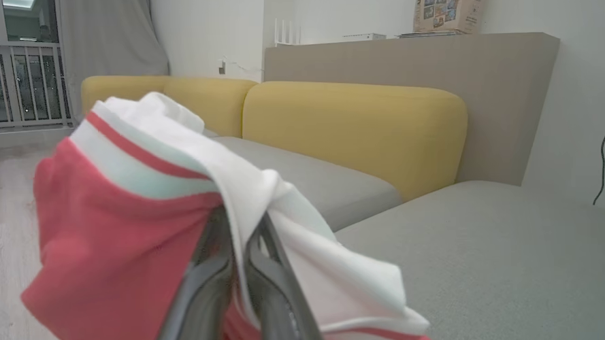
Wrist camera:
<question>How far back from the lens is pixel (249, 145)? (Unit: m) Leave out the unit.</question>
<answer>1.63</answer>
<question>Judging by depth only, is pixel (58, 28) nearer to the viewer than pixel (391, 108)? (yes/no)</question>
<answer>no</answer>
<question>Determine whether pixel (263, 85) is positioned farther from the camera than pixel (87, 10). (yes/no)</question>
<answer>no</answer>
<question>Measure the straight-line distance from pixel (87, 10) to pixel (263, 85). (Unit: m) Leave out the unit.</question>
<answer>2.32</answer>
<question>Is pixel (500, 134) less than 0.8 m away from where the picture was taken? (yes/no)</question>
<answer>no</answer>
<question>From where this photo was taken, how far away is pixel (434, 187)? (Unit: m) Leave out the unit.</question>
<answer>1.33</answer>
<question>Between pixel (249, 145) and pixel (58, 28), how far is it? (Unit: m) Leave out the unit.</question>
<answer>2.70</answer>
